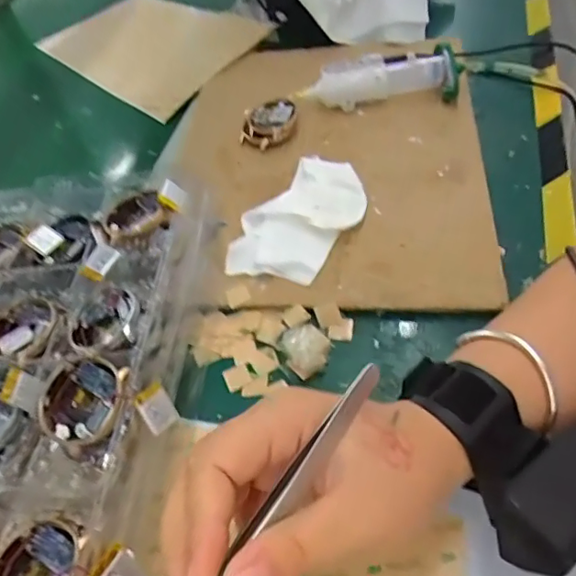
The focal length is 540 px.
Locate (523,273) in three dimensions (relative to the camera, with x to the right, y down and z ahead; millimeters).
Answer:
(156, -9, 356)

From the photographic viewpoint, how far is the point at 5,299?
0.36 m

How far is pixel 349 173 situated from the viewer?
1.344ft

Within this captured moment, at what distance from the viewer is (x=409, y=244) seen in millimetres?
369

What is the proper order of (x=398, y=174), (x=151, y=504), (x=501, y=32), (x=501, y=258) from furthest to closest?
(x=501, y=32) > (x=398, y=174) > (x=501, y=258) > (x=151, y=504)

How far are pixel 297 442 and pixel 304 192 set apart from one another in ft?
0.77

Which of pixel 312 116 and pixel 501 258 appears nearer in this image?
pixel 501 258

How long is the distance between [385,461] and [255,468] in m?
0.05

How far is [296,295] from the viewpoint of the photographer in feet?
1.17

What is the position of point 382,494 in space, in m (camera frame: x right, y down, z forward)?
(0.034, 0.075, 0.194)

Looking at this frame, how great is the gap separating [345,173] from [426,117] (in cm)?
10.2

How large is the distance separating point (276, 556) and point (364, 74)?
39.7 centimetres

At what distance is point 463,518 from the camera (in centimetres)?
26.5

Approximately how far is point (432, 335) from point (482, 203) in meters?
0.12

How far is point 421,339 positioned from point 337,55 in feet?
1.08

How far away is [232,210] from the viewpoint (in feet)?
1.36

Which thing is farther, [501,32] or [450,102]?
[501,32]

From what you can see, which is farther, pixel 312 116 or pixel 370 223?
pixel 312 116

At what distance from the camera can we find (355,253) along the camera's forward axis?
370 mm

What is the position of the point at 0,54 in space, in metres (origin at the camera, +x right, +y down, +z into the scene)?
(-0.443, -0.360, 0.827)

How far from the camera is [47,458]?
0.894 ft

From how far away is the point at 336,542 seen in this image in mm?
182

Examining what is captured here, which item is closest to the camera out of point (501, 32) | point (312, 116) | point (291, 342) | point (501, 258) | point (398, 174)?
point (291, 342)
